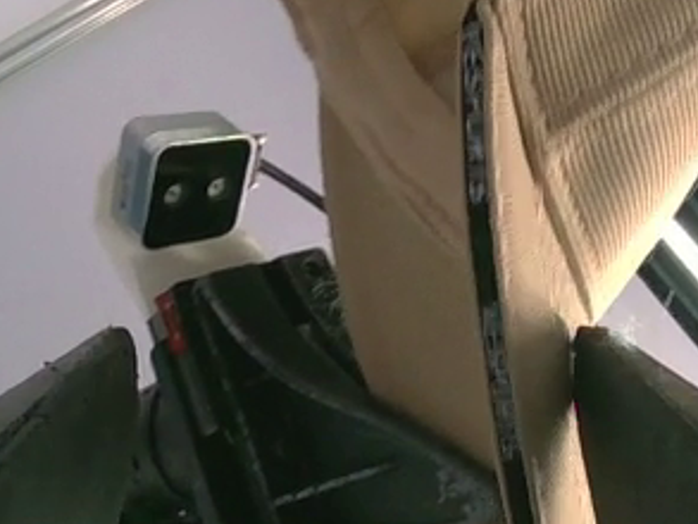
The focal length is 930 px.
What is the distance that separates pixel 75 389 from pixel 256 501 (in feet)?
0.62

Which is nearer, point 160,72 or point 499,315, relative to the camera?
point 499,315

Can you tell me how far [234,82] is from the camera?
1018mm

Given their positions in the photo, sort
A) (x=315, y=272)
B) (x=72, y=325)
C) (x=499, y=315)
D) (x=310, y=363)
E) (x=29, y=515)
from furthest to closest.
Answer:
(x=72, y=325)
(x=315, y=272)
(x=310, y=363)
(x=499, y=315)
(x=29, y=515)

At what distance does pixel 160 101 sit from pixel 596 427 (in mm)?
926

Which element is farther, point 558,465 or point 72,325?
point 72,325

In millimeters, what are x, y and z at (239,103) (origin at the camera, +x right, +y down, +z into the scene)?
(-120, -173, 1012)

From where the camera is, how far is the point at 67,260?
37.39 inches

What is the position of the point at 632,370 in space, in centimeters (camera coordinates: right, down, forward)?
(3.7, 1.4, 12.2)

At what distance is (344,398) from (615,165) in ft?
0.52

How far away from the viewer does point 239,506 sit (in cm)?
29.9

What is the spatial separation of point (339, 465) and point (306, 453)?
0.043ft

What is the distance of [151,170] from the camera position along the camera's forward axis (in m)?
0.31

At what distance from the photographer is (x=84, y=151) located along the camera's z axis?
38.66 inches

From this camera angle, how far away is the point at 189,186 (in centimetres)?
31.8

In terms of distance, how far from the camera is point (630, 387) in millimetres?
119

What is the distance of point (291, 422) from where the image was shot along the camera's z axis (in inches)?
11.63

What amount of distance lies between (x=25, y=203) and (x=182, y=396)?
2.364 ft

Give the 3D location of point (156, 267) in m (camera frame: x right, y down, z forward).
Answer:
(-0.066, 0.002, 0.321)

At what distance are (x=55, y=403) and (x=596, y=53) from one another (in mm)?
85

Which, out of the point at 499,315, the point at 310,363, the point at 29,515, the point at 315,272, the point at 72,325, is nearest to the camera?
the point at 29,515

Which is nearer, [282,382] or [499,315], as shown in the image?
[499,315]

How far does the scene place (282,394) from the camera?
11.67 inches
